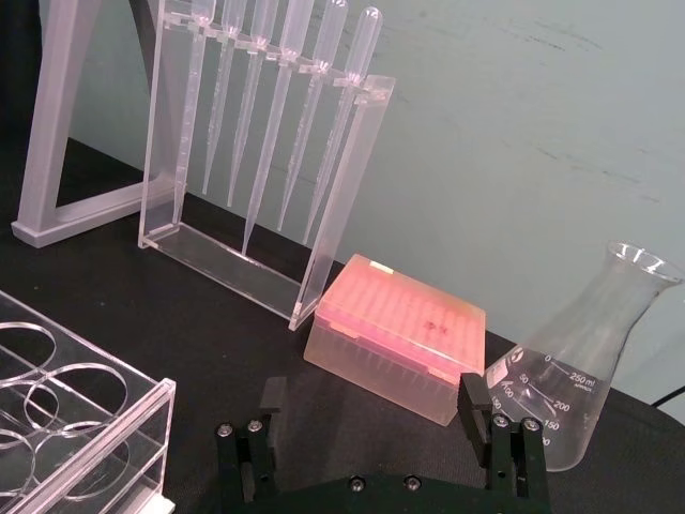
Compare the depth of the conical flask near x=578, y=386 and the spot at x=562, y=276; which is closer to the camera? The conical flask near x=578, y=386.
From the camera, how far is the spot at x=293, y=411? Approx. 26.3 centimeters.
